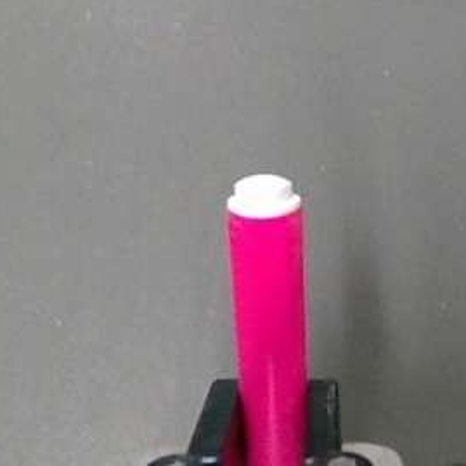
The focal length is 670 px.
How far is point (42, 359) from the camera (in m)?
0.279
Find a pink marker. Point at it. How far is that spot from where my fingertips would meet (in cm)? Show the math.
Where the fingertips would meet: at (276, 450), depth: about 16.4 cm
Pink marker: at (271, 347), depth: about 14.1 cm
Forward = object depth - fingertip depth = 14.1 - 16.4 = -2.3 cm
Right of the fingertips: about 0.0 cm
Down from the fingertips: about -3.1 cm
Total distance = sqrt(forward^2 + right^2 + down^2) = sqrt((-2.3)^2 + 0.0^2 + (-3.1)^2) = 3.9 cm
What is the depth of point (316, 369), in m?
0.285
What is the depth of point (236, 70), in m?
0.328
